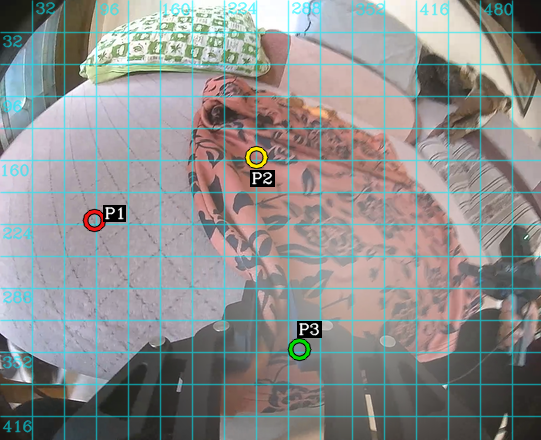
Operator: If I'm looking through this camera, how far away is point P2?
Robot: 0.220 metres
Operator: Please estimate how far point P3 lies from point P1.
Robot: 0.170 metres
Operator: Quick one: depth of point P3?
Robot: 0.070 metres
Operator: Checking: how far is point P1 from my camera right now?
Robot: 0.124 metres
